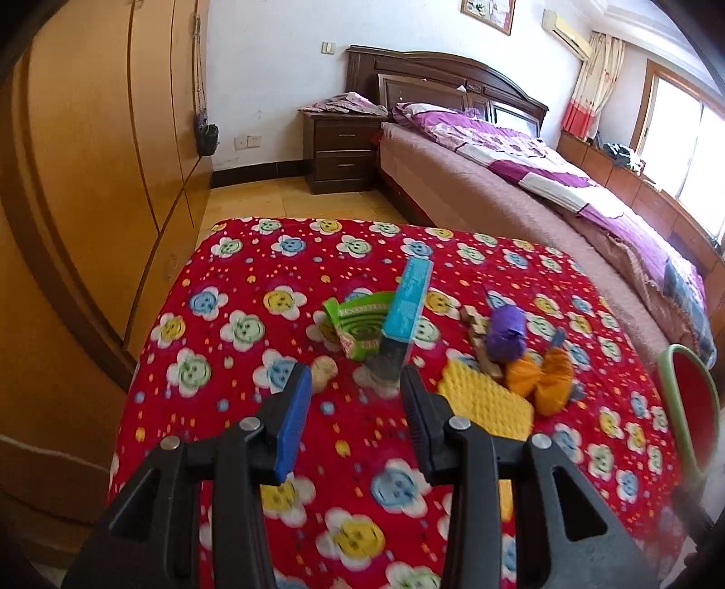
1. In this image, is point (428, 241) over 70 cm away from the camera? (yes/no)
no
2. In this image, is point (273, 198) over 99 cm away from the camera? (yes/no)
yes
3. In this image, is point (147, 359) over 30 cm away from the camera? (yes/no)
no
